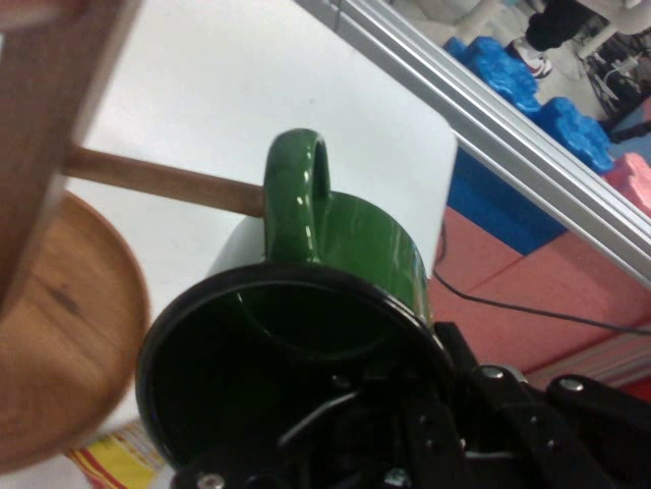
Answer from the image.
more distant: the spot at pixel [255, 127] or the peg near [154, 179]: The spot at pixel [255, 127]
further back: the spot at pixel [85, 393] or the spot at pixel [188, 25]: The spot at pixel [188, 25]
farther of the spot at pixel [223, 137] and the spot at pixel [161, 473]: The spot at pixel [223, 137]
the spot at pixel [45, 161] camera range: 17.5 cm
